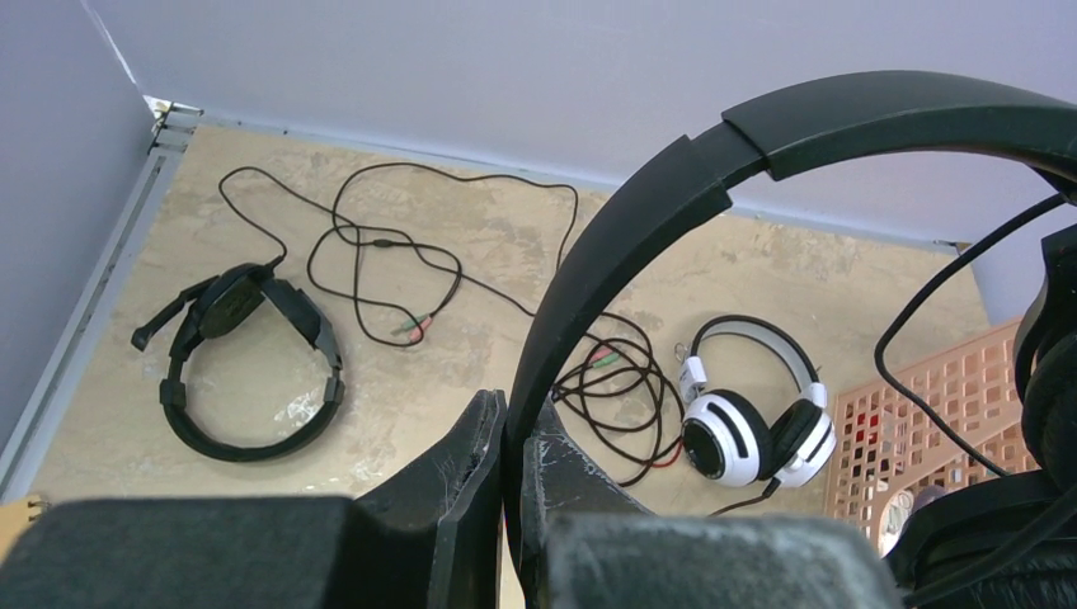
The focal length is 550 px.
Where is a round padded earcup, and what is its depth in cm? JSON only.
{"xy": [734, 399], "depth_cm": 55.4}
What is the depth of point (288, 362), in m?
0.57
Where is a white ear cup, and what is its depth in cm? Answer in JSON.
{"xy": [715, 432], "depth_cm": 53.9}
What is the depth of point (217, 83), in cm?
64.6
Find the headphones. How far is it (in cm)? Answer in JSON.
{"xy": [226, 297], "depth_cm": 52.0}
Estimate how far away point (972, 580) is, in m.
0.13
